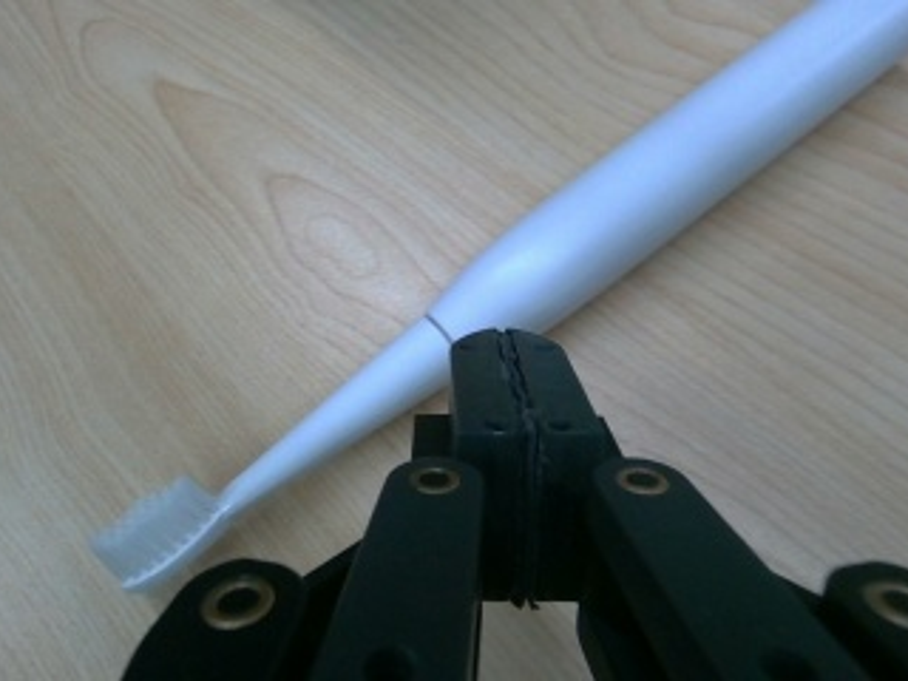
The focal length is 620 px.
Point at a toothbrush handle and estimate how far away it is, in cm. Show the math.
Position in the image: (602, 222)
Edges: (658, 119), (718, 199)
Size in pixels = sqrt((718 - 658)^2 + (199 - 119)^2) = 100 px
True size: about 2.3 cm
Distance = focal length * true size / size in pixels = 620 * 2.3 / 100 = 14.3 cm
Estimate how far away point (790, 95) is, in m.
0.142
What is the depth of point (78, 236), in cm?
17.3
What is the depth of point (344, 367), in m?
0.149
